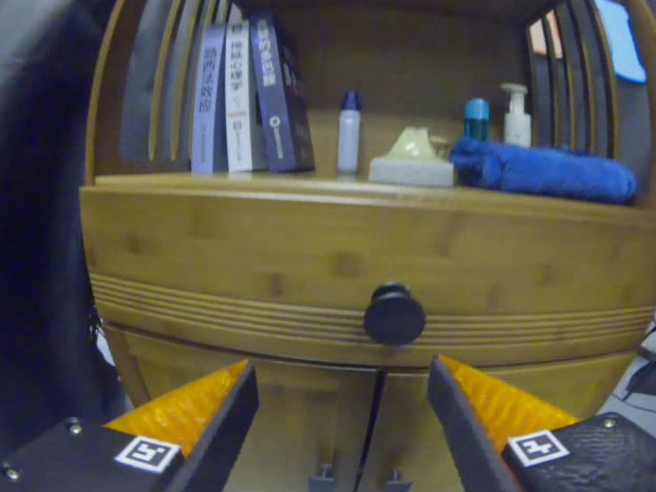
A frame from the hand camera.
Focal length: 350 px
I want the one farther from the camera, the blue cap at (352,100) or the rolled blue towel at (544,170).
blue cap
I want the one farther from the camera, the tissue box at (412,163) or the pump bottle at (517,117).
pump bottle
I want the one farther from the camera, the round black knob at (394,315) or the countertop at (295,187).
countertop
